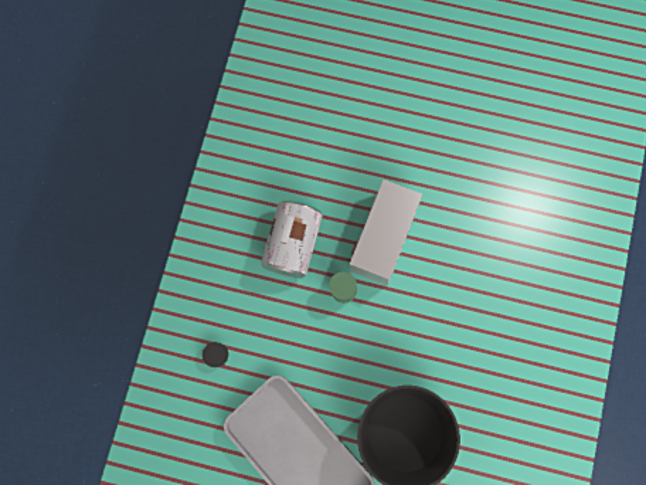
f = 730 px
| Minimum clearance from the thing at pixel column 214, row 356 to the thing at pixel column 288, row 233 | 136 mm |
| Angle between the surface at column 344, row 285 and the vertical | 90 deg |
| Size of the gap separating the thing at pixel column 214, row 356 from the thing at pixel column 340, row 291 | 187 mm |
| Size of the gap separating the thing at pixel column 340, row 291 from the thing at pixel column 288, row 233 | 41 mm |
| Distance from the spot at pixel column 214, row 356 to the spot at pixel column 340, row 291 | 226 mm |
